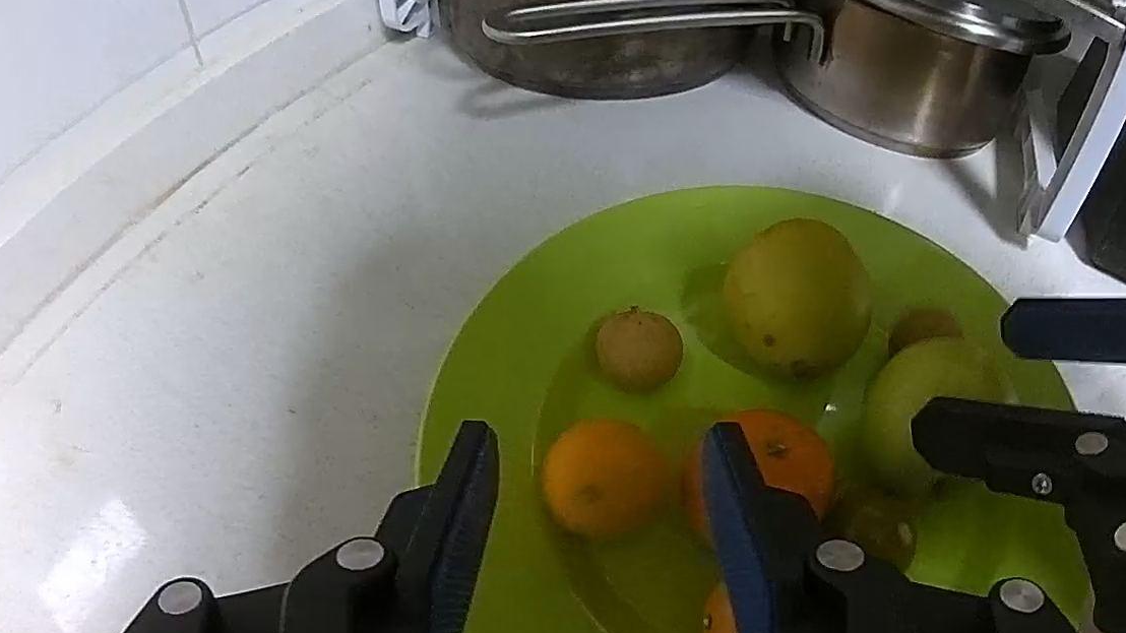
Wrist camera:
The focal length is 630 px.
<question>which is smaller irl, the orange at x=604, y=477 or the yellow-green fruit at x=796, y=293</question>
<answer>The orange</answer>
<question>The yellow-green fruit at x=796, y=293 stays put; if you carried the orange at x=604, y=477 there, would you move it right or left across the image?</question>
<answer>Right</answer>
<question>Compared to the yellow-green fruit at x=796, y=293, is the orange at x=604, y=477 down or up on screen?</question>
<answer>Down</answer>
